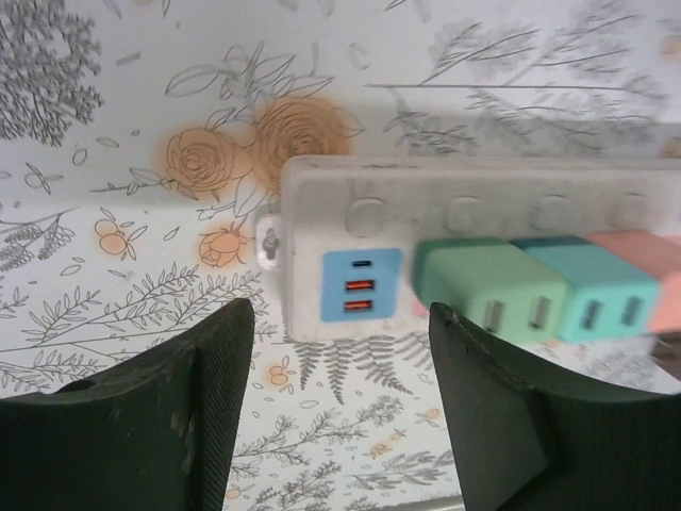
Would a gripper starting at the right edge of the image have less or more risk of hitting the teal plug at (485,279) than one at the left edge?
more
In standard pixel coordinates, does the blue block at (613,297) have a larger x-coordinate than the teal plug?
yes
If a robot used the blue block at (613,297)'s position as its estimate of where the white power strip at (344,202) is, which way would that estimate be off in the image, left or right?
right
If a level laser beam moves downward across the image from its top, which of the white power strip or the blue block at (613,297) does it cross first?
the white power strip
